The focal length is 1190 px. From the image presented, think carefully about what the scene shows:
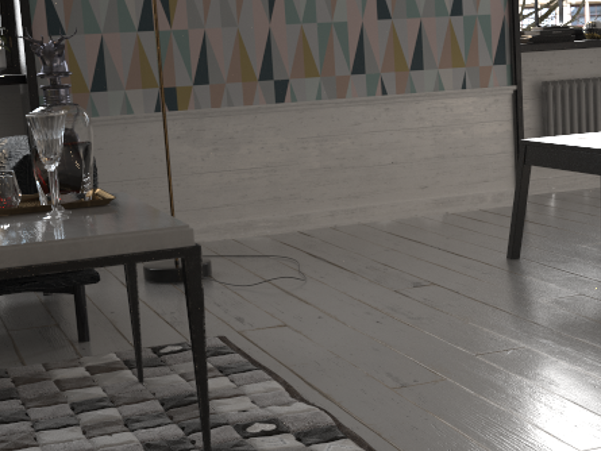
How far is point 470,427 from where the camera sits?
8.52 feet

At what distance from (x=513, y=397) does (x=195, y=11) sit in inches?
119

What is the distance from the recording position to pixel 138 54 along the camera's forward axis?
5.27 m

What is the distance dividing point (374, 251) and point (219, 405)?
2124 millimetres

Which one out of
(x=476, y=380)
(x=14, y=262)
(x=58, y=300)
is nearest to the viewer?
(x=14, y=262)

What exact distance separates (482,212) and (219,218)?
1.29 metres

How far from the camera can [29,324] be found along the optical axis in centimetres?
397

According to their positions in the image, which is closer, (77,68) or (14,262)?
(14,262)

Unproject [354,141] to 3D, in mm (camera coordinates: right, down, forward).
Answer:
(257, -398, 5632)

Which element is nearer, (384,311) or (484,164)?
(384,311)

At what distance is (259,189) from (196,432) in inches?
115

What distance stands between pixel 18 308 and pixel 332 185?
6.08 feet

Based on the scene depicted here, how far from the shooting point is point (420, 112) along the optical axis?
5.72 m

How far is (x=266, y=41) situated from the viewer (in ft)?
17.9

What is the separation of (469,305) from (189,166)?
1984 millimetres

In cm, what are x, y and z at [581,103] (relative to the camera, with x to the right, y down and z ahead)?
(148, -64, 622)

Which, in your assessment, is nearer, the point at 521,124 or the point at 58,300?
the point at 58,300

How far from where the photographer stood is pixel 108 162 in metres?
5.28

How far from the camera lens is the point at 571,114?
6236mm

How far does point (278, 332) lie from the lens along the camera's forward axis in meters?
3.61

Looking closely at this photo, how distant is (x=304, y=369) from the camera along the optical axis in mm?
3163

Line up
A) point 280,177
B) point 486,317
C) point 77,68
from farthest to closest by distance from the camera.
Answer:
point 280,177 > point 77,68 > point 486,317

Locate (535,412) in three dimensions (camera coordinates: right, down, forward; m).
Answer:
(0.53, 0.42, 2.66)
